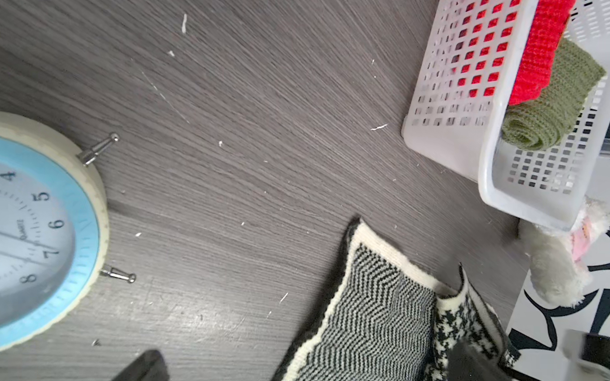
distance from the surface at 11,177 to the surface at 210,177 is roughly 104 millimeters
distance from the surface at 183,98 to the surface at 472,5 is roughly 254 millimeters
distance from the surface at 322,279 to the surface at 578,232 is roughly 545 millimeters
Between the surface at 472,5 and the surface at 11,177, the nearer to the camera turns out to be the surface at 11,177.
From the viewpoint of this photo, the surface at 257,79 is 209 millimeters away.
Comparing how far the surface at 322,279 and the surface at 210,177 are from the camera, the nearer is the surface at 210,177.
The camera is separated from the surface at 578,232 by 551 millimeters.
